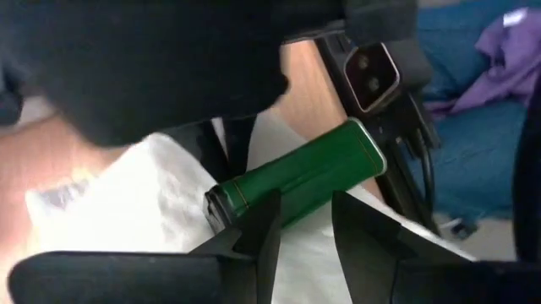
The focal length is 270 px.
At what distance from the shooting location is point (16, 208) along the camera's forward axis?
5.96 inches

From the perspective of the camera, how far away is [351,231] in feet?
0.269

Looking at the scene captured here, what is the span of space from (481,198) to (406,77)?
16.82 inches

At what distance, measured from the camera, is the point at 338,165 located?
0.407 ft

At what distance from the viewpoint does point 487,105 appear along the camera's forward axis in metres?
0.489

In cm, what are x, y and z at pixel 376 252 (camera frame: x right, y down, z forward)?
(2.5, 2.4, 6.6)

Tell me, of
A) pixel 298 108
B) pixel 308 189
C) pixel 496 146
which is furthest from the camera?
pixel 496 146

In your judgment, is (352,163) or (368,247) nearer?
(368,247)

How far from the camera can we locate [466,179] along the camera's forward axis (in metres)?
0.454

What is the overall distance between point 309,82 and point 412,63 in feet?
0.247

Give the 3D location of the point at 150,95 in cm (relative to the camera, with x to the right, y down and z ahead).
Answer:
(-2.2, -1.1, 5.0)

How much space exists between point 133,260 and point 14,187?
0.177 meters

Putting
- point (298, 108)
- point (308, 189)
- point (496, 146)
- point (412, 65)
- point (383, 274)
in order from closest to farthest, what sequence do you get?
1. point (383, 274)
2. point (308, 189)
3. point (412, 65)
4. point (298, 108)
5. point (496, 146)

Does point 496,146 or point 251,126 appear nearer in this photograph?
point 251,126

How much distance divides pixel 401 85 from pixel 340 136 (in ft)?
0.198

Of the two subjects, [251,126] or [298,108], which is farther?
[298,108]

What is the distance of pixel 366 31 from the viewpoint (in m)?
0.099

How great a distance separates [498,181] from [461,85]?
19.4 centimetres

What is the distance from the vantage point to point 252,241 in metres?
0.064

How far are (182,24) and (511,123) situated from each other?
582 millimetres

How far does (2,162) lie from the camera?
0.158 m

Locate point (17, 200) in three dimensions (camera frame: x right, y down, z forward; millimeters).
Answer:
(-144, 26, 153)

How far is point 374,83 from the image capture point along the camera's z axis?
0.576 ft
